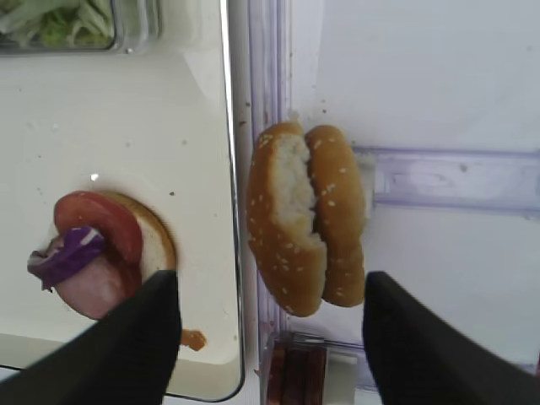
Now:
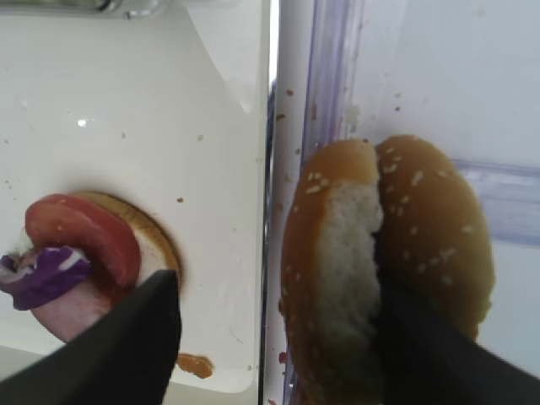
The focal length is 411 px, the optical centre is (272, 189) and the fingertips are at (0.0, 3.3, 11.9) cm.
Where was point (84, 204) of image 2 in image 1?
[99, 197]
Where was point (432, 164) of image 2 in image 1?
[327, 135]
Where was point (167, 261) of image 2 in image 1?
[163, 242]
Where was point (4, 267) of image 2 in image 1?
[35, 256]
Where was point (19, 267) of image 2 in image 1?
[48, 253]
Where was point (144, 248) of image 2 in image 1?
[145, 232]
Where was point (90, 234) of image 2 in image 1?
[103, 220]
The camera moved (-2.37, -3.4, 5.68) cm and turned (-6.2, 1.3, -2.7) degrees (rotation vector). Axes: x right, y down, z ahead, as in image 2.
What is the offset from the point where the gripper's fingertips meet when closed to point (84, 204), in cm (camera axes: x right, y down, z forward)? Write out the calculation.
Same point in image 1: (99, 197)
Lens distortion: small
Without the rotation = (99, 197) rotated by (6.2, -1.3, 2.7) degrees = (88, 144)
Shift in y = 144 - 204 = -60 px
Pixels from centre = 144 - 189 = -45 px
Depth = (focal length * move down - pixels from centre * move ahead) / shift = (411 * (-3.4) - (-45) * 5.68) / (-60) = (-1397.4 - (-255.6)) / (-60) = -1141.8 / (-60) = 19.0 cm
Right of the camera = (x - centre x) * depth / focal length = (84 - 272) * 19.0 / 411 = -8.7 cm
Down from the camera = (y - centre y) * depth / focal length = (204 - 189) * 19.0 / 411 = 0.7 cm
From the fingertips = (right, down, depth) - fingertips = (-8.7, 0.7, 19.0) - (0.0, 3.3, 11.9) = (-8.7, -2.6, 7.1) cm
Would closing now pinch that exact spot? no
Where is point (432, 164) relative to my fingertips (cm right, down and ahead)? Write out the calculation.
Same point in image 1: (327, 135)
Lens distortion: small
Without the rotation = (327, 135) rotated by (6.2, -1.3, 2.7) degrees = (322, 92)
Shift in x = 322 - 432 = -110 px
Pixels from centre = 322 - 272 = 50 px
Depth = (focal length * move right - pixels from centre * move ahead) / shift = (411 * (-2.37) - 50 * 5.68) / (-110) = (-974.07 - 284) / (-110) = -1258.07 / (-110) = 11.4 cm
Right of the camera = (x - centre x) * depth / focal length = (432 - 272) * 11.4 / 411 = 4.4 cm
Down from the camera = (y - centre y) * depth / focal length = (164 - 189) * 11.4 / 411 = -0.7 cm
From the fingertips = (right, down, depth) - fingertips = (4.4, -0.7, 11.4) - (0.0, 3.3, 11.9) = (4.4, -4.0, -0.5) cm
Would closing now pinch that exact spot? no
